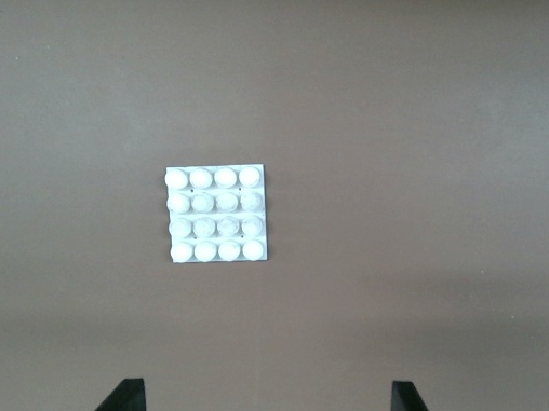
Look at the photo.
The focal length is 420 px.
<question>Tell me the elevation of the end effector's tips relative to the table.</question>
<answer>0.405 m.</answer>
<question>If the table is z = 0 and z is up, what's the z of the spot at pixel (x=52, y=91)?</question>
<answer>0.000 m.</answer>
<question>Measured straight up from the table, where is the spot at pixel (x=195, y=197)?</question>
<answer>0.016 m.</answer>
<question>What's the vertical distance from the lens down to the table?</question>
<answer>0.559 m.</answer>
